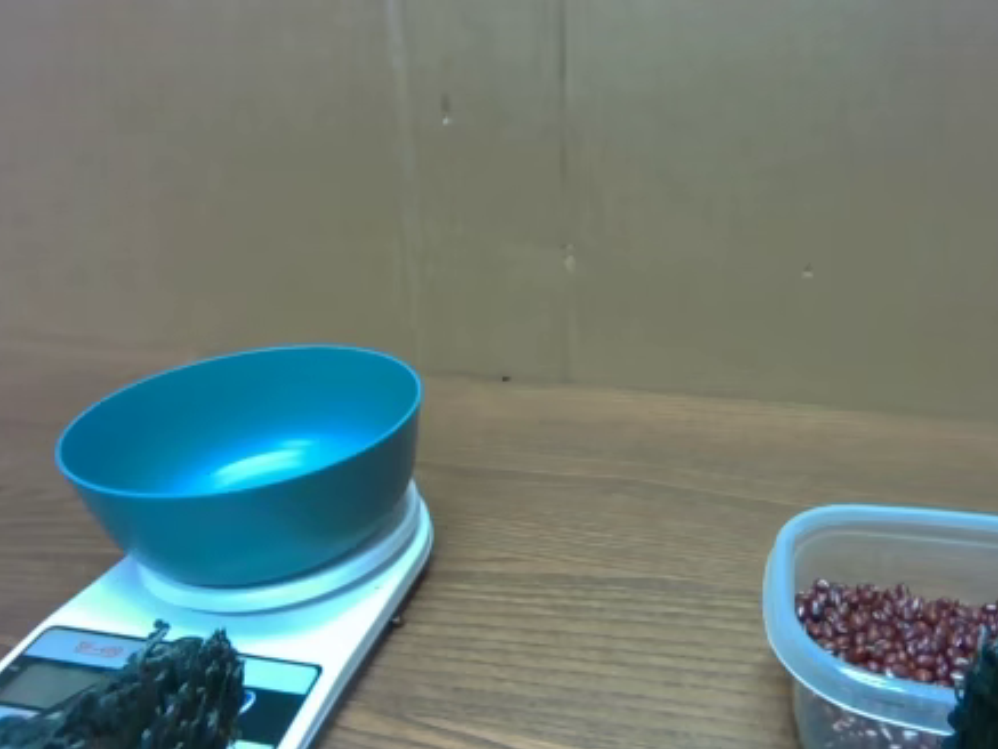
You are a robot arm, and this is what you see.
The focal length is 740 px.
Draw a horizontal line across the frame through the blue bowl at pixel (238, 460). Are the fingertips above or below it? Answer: Below
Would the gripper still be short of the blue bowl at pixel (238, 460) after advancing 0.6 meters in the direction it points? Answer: No
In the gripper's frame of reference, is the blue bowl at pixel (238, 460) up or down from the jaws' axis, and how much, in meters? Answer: 0.136 meters down
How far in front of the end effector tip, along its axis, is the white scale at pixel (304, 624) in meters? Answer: About 0.196 meters
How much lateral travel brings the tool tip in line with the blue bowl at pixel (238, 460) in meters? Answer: 0.217 meters left
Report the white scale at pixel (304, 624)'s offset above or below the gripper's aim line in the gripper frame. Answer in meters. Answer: 0.162 meters down
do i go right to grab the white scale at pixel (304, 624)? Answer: No
